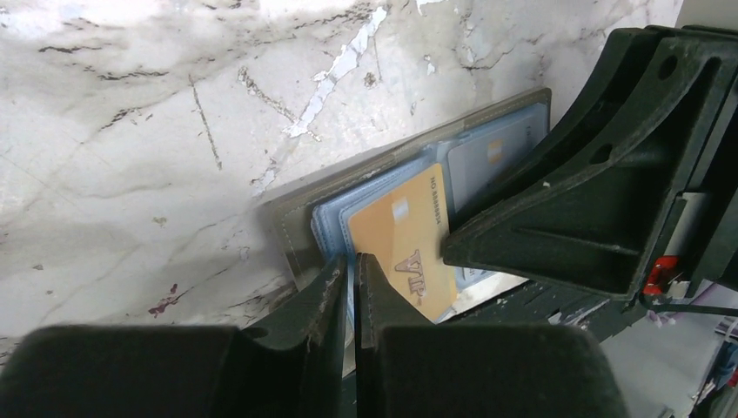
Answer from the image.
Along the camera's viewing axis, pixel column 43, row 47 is 9.9 cm out.
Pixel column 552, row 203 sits 15.8 cm from the camera.
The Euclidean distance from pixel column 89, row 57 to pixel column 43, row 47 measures 1.0 cm.
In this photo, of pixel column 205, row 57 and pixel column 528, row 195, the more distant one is pixel column 528, row 195.
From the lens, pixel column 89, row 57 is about 10.5 cm away.
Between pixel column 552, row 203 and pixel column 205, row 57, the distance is 14.2 cm.
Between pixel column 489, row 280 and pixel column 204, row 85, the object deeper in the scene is pixel column 489, row 280.
